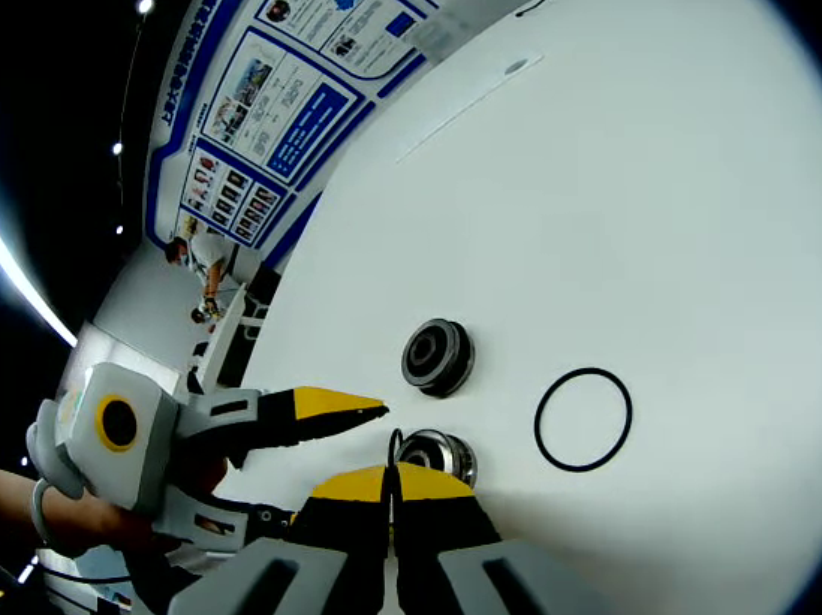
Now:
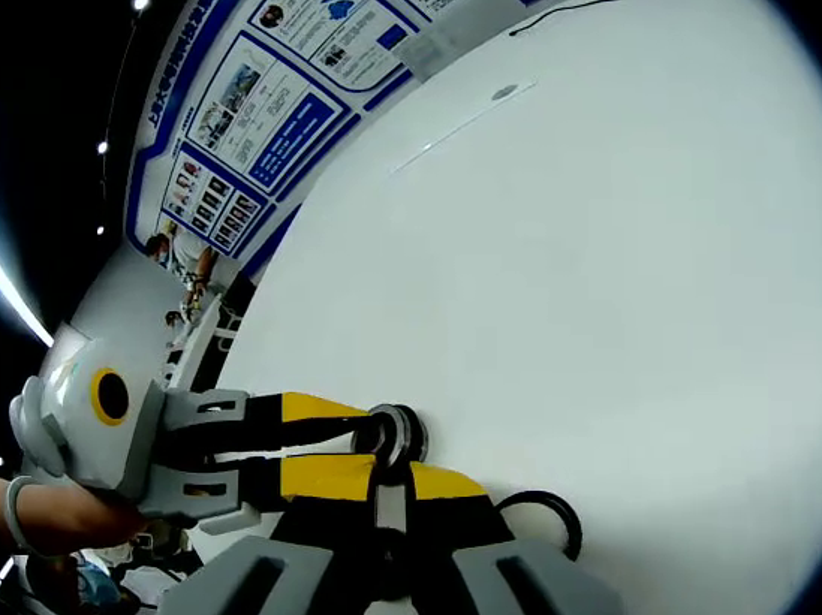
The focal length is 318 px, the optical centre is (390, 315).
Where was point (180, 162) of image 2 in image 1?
[196, 158]
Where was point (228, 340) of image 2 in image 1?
[254, 328]
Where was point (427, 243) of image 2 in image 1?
[452, 199]
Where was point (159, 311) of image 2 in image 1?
[183, 307]
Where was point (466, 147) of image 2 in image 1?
[482, 118]
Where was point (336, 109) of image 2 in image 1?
[350, 98]
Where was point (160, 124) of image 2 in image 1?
[174, 123]
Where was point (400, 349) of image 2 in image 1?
[434, 287]
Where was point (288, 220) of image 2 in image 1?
[309, 209]
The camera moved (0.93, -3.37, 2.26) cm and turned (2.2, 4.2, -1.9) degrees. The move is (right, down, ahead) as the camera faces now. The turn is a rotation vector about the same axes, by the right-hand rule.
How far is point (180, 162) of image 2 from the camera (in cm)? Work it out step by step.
Match in image 1: (196, 158)
Lens distortion: too large to triangulate
Depth: about 225.8 cm
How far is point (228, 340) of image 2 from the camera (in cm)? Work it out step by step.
Match in image 1: (254, 328)
Lens distortion: too large to triangulate
Depth: about 194.4 cm
